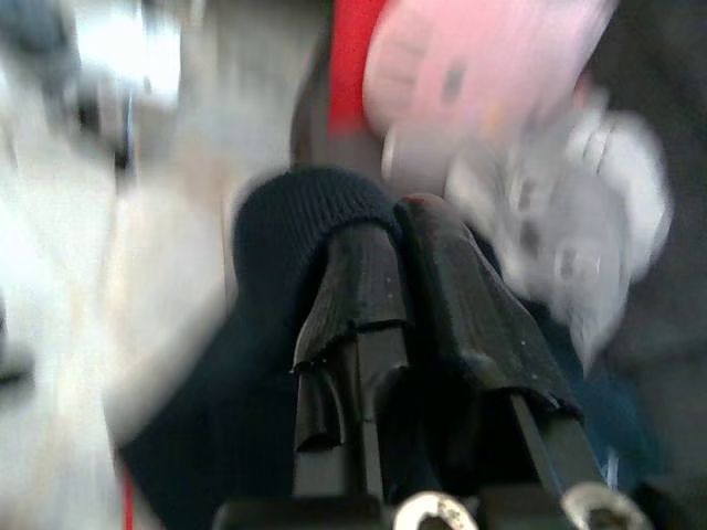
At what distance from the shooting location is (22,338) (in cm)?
84.4

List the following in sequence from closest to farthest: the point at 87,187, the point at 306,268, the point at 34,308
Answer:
the point at 306,268 → the point at 34,308 → the point at 87,187

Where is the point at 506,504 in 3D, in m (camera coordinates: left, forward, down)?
(-0.021, 0.061, 0.033)

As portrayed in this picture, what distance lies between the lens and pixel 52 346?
2.809 feet

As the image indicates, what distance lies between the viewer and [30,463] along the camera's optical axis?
759mm

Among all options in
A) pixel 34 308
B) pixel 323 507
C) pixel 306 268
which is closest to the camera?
pixel 323 507

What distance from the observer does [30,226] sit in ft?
3.117

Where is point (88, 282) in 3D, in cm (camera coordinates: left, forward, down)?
(55.7, 94.1, 4.7)

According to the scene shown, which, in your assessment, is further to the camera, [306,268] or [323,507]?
[306,268]

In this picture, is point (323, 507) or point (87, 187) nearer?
point (323, 507)

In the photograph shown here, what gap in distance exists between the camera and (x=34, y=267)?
2.997ft

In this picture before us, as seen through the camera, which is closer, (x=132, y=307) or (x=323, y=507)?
(x=323, y=507)

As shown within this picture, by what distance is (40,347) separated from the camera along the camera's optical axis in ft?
2.781

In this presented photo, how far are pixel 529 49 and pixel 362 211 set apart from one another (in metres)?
0.793

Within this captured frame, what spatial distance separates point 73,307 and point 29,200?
27.6cm

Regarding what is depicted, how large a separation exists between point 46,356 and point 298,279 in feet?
3.185

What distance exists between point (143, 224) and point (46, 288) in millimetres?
242

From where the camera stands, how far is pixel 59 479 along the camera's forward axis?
0.762 meters

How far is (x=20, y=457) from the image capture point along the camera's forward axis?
2.487 feet

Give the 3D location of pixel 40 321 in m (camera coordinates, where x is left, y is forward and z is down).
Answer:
(0.609, 0.869, 0.121)

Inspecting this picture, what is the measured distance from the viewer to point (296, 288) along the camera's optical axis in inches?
3.12

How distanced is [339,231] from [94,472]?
922 mm

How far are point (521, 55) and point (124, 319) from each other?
35.57 inches
